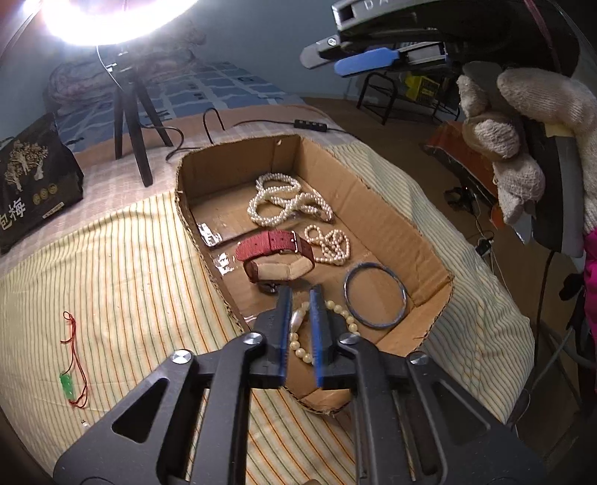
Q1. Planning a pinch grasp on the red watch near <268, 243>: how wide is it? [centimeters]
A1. About 6.0 centimeters, judging by the image.

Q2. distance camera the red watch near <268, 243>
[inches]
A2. Roughly 6.5 inches.

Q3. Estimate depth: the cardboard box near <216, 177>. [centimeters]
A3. 25.7 centimeters.

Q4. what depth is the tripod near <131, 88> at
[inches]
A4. The depth is 7.9 inches.

